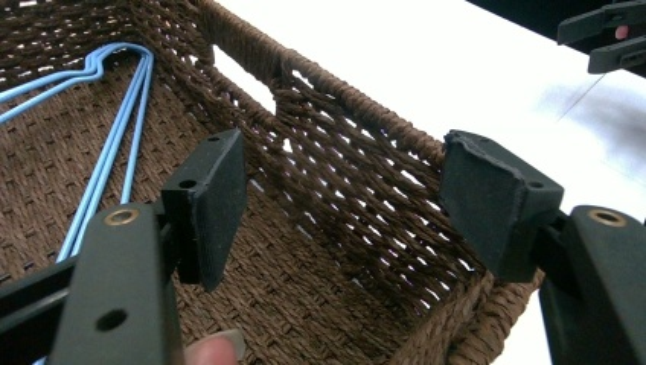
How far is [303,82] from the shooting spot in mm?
173

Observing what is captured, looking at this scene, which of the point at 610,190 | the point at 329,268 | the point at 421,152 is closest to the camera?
the point at 421,152

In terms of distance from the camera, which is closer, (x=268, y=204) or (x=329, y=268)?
(x=329, y=268)

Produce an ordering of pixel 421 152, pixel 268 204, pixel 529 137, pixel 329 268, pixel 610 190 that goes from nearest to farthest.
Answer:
pixel 421 152 < pixel 329 268 < pixel 268 204 < pixel 610 190 < pixel 529 137

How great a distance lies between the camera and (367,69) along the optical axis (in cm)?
38.8

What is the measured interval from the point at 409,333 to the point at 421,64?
13.12 inches

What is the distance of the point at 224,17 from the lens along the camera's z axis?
0.649ft

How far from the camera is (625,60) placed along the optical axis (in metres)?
0.295

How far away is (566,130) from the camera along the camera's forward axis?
0.362 meters

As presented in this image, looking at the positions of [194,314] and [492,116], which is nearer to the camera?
[194,314]

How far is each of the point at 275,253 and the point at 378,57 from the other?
0.299 metres

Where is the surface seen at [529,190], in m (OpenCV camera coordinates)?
(0.047, 0.002, 0.075)

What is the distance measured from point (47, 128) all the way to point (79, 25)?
10.4 centimetres

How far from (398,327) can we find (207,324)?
10.9cm

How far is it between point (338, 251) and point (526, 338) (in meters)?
0.127

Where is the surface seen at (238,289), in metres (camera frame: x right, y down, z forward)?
(-0.050, 0.065, 0.197)

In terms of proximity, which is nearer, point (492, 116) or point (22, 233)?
point (22, 233)

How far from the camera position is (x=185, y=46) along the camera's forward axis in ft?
0.819

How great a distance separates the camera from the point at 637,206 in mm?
295

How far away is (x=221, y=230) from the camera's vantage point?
0.289ft

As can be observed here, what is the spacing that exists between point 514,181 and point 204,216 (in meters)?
0.074

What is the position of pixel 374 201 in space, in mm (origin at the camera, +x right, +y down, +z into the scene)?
(27, 10, 168)

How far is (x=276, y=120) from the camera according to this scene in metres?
0.204
